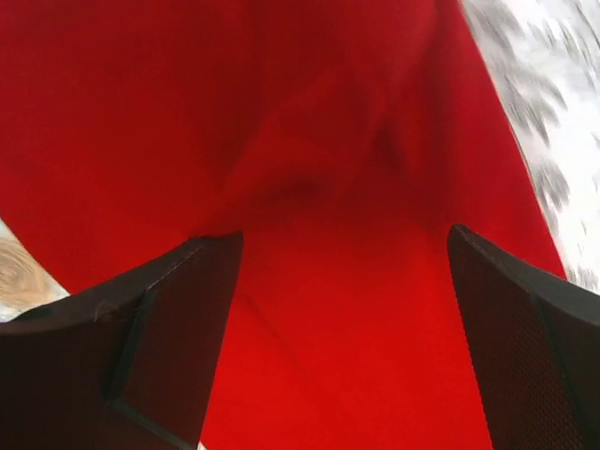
The range from the camera to the red cloth located at <263, 70> is 14.1 centimeters.
Relative to my fingers, the red cloth located at <263, 70> is on my left.
